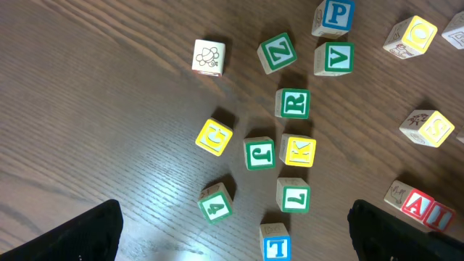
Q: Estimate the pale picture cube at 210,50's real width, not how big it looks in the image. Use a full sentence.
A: A gripper closing on the pale picture cube at 210,50 needs an opening of about 3.1 centimeters.
